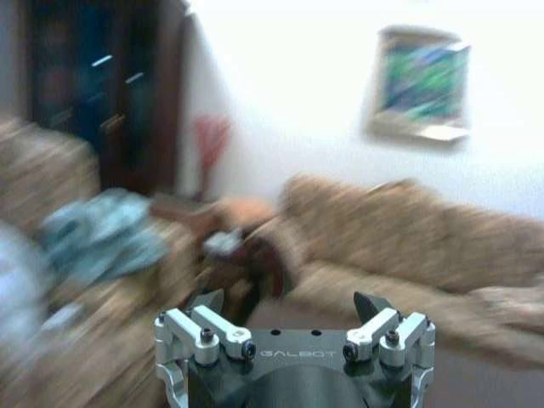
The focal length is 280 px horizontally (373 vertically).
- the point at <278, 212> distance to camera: 104.9 inches.
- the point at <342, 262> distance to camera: 87.3 inches.
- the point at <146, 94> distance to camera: 97.7 inches.
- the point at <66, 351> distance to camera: 35.1 inches.
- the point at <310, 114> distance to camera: 101.6 inches.
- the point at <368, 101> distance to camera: 97.3 inches.
